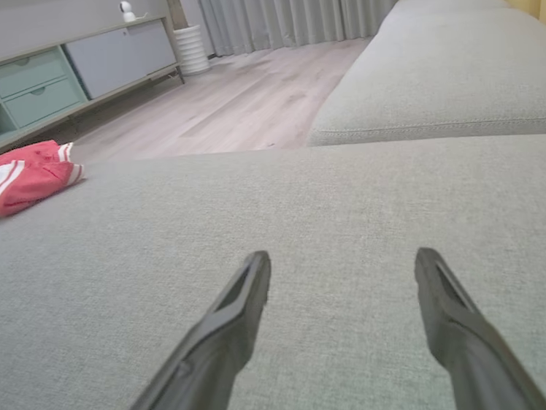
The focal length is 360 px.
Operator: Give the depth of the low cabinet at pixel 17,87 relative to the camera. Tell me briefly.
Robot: From the viewpoint of this photo, the low cabinet at pixel 17,87 is 2042 millimeters away.
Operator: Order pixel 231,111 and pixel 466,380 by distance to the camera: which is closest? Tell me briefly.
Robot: Of pixel 231,111 and pixel 466,380, the camera is closer to pixel 466,380.
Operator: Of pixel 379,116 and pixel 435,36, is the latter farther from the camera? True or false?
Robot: true
